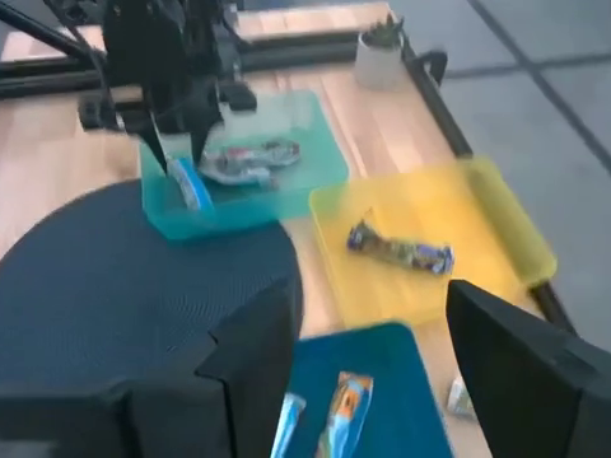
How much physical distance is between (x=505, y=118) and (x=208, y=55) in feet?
6.191

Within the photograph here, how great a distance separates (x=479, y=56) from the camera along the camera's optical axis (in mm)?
2192

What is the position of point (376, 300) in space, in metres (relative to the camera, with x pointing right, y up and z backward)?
(0.088, -0.088, -0.502)

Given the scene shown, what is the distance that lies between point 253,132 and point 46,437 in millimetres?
641

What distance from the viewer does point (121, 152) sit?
0.634 metres

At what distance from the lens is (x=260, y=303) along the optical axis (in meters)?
0.086

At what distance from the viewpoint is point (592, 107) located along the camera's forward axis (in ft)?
6.514

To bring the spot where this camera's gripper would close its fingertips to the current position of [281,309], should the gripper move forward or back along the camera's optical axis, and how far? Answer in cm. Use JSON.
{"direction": "back", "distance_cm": 2.0}

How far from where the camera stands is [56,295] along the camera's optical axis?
1.653 ft

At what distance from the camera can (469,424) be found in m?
0.424

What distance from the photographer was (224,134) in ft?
2.094

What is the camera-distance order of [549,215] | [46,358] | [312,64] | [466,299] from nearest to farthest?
[466,299], [46,358], [312,64], [549,215]

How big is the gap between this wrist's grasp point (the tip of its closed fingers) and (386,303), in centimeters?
40.7

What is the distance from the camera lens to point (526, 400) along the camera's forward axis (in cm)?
6.7

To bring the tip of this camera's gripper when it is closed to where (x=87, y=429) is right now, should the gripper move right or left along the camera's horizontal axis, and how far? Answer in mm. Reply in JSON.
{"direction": "left", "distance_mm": 36}

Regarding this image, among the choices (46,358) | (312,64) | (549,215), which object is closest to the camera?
(46,358)

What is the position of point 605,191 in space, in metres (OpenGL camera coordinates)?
(1.305, 0.164, -1.692)

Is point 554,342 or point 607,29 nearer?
point 554,342

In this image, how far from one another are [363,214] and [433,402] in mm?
271

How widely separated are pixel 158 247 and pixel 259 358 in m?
0.499

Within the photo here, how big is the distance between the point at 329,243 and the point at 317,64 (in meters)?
0.389

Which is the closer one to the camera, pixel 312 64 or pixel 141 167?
pixel 141 167

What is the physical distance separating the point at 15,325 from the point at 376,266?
42.8cm

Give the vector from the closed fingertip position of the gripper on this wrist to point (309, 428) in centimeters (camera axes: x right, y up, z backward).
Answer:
(-1.2, -18.6, -31.2)

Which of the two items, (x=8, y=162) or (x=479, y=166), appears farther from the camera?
(x=8, y=162)

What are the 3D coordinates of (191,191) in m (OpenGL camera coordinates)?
(-0.150, 0.050, -0.553)

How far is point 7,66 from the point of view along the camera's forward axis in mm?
706
